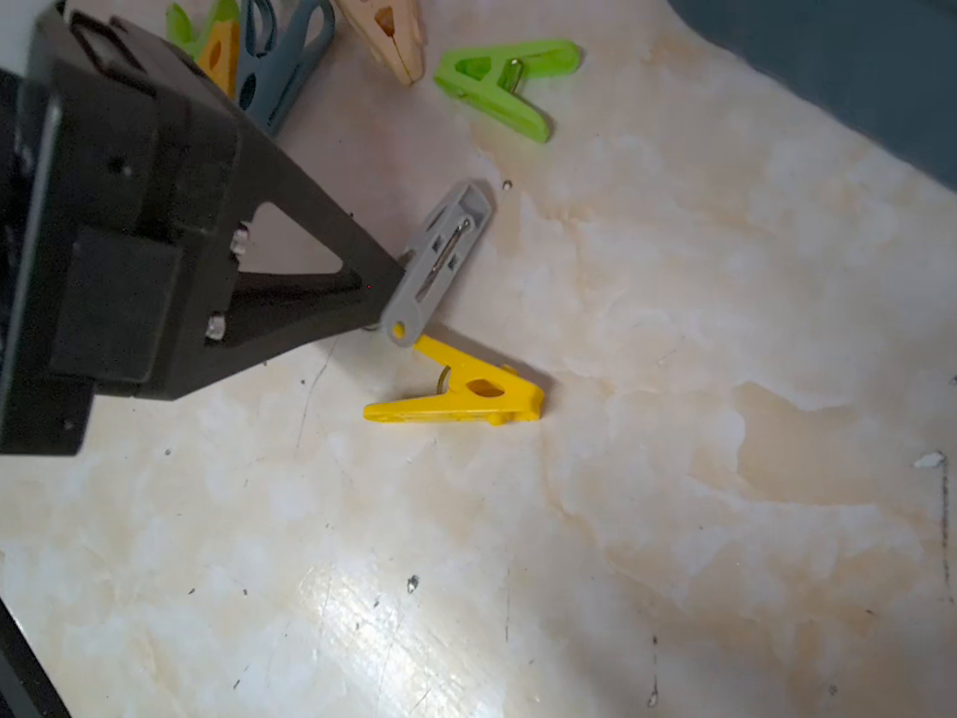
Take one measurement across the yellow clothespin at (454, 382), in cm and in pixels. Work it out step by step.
Actual size ≈ 2.1 cm
Edges: (454, 421), (455, 349)
Apparent size = √((455 − 454)² + (421 − 349)²) = 72 px
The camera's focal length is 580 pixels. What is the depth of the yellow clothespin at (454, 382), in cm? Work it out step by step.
Depth = focal length × actual size ÷ apparent size = 580 × 2.1 ÷ 72 = 16.9 cm
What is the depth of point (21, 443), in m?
0.104
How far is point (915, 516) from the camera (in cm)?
14.8
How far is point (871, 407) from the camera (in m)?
0.155
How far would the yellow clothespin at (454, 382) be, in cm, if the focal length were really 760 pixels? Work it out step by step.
Depth = focal length × actual size ÷ apparent size = 760 × 2.1 ÷ 72 = 22.2 cm
